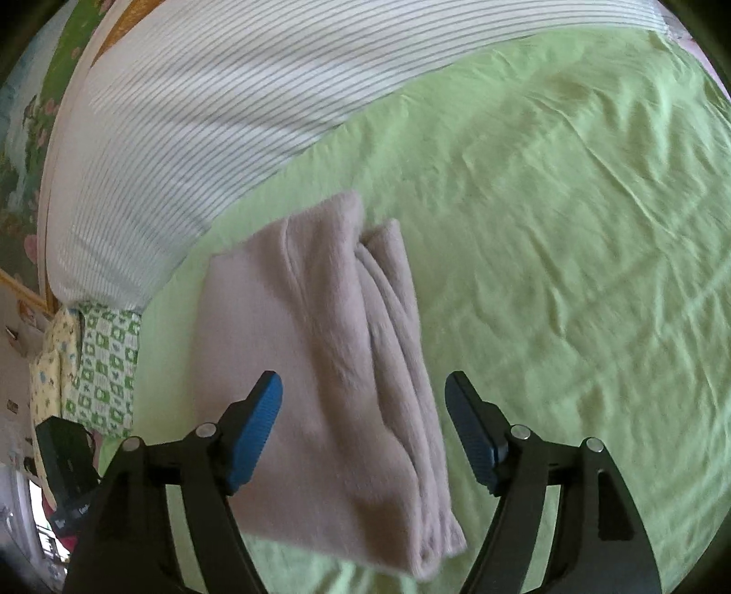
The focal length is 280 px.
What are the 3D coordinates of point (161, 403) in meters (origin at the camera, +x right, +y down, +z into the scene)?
(-0.322, 0.165, 0.340)

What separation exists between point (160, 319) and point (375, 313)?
456 millimetres

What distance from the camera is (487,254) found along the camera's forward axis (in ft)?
0.550

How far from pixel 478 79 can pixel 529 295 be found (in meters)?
0.248

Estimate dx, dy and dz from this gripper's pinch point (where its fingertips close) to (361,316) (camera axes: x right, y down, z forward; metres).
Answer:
(-0.003, -0.026, 0.040)

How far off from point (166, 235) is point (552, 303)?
491mm

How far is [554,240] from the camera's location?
0.144m

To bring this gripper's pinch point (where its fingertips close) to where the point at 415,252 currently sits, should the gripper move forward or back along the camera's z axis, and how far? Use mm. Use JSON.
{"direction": "forward", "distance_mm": 72}

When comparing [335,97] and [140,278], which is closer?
[335,97]

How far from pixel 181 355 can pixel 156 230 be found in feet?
0.658

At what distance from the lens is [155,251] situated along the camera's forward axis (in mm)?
378

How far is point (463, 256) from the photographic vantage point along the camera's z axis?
0.178 metres

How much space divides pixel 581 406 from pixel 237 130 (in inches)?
15.51

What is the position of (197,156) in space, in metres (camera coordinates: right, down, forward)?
(-0.209, -0.179, 0.276)

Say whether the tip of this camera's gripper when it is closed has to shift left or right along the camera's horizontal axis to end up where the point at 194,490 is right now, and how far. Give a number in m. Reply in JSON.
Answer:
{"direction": "left", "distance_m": 0.042}

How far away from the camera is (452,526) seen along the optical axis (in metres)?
0.108

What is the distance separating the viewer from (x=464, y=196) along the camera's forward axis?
0.637 feet

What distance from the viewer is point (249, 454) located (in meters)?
0.074

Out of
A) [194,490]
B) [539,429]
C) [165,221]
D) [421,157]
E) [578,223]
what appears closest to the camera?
[194,490]

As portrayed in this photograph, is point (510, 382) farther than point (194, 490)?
Yes

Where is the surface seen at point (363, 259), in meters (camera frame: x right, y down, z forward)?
(0.000, -0.027, 0.187)

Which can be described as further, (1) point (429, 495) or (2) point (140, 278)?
(2) point (140, 278)

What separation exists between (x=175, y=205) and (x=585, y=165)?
47.9 centimetres

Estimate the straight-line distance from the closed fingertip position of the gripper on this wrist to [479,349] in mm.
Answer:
68

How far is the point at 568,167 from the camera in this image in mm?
154

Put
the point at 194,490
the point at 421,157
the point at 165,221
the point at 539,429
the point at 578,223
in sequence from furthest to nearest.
the point at 165,221
the point at 421,157
the point at 578,223
the point at 539,429
the point at 194,490

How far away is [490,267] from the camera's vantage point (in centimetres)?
16.3
